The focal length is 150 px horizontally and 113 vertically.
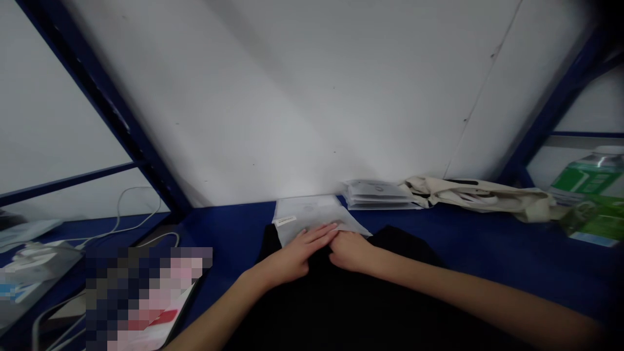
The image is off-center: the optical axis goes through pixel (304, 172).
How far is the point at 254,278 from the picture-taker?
21.5 centimetres

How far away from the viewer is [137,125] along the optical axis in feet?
1.198

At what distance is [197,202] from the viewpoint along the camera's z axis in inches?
19.57

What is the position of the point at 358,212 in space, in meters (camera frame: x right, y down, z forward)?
(0.146, 0.142, 0.402)

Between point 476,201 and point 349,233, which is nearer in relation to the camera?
point 349,233

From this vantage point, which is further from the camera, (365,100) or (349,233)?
(365,100)

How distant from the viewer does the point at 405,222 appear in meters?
0.399

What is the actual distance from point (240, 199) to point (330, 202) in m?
0.297

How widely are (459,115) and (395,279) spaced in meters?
0.587

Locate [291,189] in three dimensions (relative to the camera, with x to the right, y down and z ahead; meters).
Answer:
(-0.042, 0.077, 0.505)

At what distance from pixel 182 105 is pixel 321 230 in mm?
484

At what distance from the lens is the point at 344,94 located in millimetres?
380

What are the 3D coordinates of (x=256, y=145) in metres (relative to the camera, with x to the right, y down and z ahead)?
(-0.135, -0.097, 0.424)

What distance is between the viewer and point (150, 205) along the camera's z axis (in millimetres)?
470

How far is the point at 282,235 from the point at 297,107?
403 mm

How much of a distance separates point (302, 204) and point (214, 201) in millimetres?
298

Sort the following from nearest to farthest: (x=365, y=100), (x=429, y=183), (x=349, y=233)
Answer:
(x=349, y=233) → (x=365, y=100) → (x=429, y=183)

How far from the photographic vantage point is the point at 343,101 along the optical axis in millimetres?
389

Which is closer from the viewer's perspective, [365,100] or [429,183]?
[365,100]

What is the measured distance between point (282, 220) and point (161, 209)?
39.9cm

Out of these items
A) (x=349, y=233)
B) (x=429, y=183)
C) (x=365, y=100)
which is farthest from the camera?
(x=429, y=183)

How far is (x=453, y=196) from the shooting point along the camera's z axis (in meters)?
0.402

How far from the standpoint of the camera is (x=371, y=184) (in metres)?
0.477
